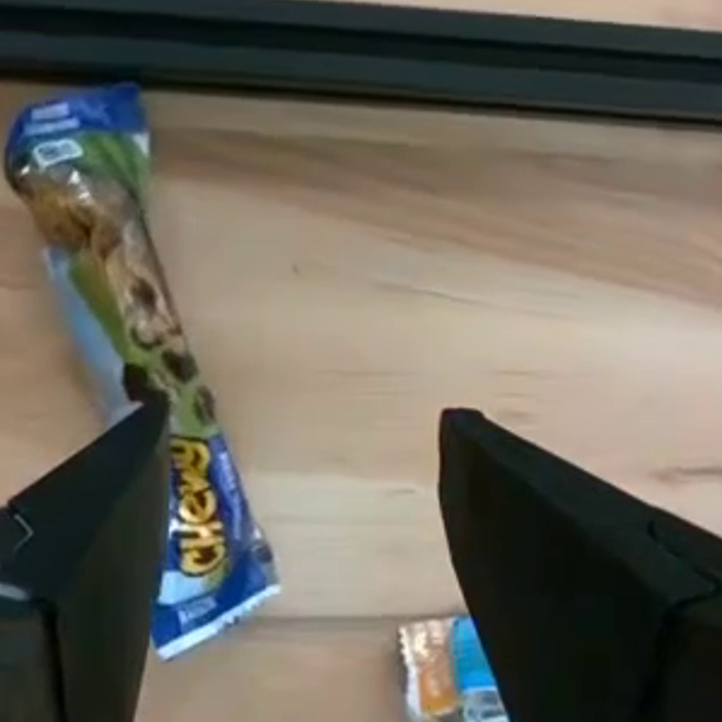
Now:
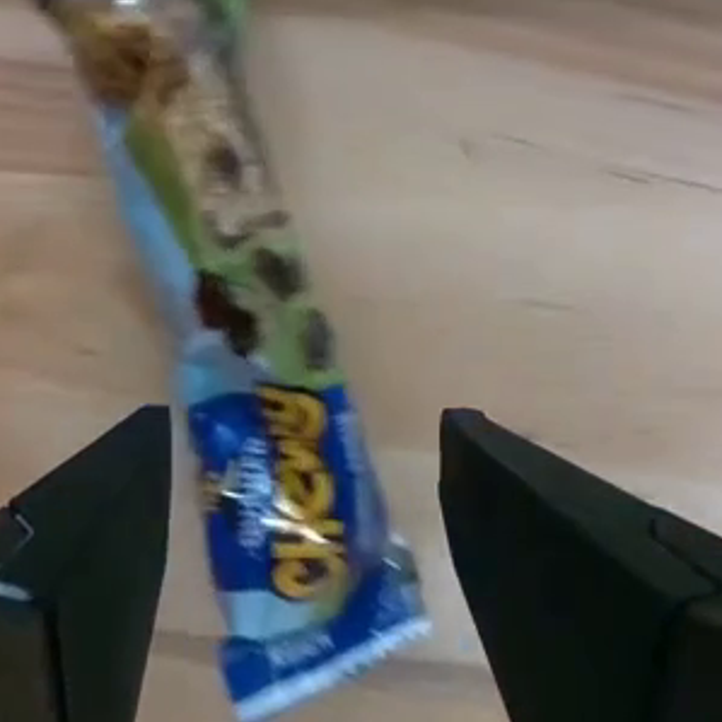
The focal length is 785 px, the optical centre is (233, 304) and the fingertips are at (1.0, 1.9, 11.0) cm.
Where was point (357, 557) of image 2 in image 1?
[232, 546]
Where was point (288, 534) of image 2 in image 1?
[188, 532]
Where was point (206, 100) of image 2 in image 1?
[132, 254]
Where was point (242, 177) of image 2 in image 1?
[156, 305]
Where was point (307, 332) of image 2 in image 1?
[200, 401]
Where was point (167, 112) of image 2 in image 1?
[106, 262]
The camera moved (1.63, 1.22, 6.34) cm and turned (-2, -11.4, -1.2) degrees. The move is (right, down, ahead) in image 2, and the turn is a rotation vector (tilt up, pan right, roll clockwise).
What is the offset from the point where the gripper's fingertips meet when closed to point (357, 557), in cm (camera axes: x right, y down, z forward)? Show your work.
Same point in image 1: (232, 546)
Lens distortion: small
Without the rotation = (232, 546) rotated by (2, 11.4, 1.2) degrees = (385, 522)
Disparity in y = 522 - 557 = -35 px
Pixels from centre = 522 - 304 = 218 px
Depth = (focal length * move down - pixels from centre * move ahead) / disparity = (785 * 1.22 - 218 * 6.34) / (-35) = (957.7 - 1382.12) / (-35) = -424.42 / (-35) = 12.1 cm
Right of the camera = (x - centre x) * depth / focal length = (357 - 233) * 12.1 / 785 = 1.9 cm
Down from the camera = (y - centre y) * depth / focal length = (557 - 304) * 12.1 / 785 = 3.9 cm
From the fingertips = (right, down, depth) - fingertips = (1.9, 3.9, 12.1) - (1.0, 1.9, 11.0) = (0.9, 2.0, 1.1) cm
If I closed now, would that point be between the fingertips? no
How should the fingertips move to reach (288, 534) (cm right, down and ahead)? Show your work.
Same point in image 1: (188, 532)
Lens distortion: small
Without the rotation = (188, 532) rotated by (2, 11.4, 1.2) degrees = (340, 505)
Disparity in x = 340 - 288 = 52 px
Pixels from centre = 340 - 233 = 107 px
Depth = (focal length * move right - pixels from centre * move ahead) / disparity = (785 * 1.63 - 107 * 6.34) / 52 = (1279.55 - 678.38) / 52 = 601.17 / 52 = 11.6 cm
Right of the camera = (x - centre x) * depth / focal length = (288 - 233) * 11.6 / 785 = 0.8 cm
Down from the camera = (y - centre y) * depth / focal length = (534 - 304) * 11.6 / 785 = 3.4 cm
From the fingertips = (right, down, depth) - fingertips = (0.8, 3.4, 11.6) - (1.0, 1.9, 11.0) = (-0.2, 1.5, 0.6) cm
If I closed now, would that point be between the fingertips? maybe
